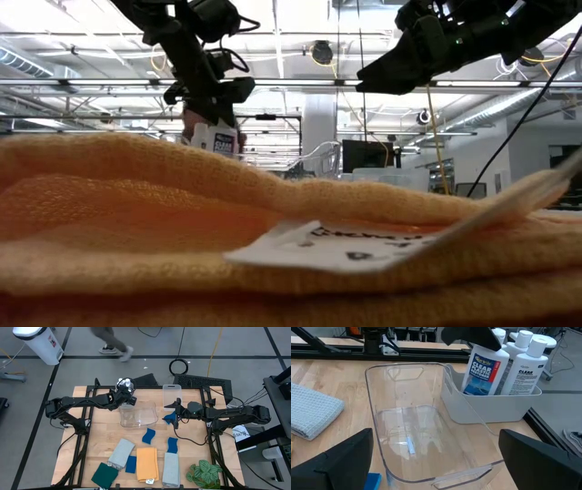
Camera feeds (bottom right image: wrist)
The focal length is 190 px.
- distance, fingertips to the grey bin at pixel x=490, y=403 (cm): 31.7
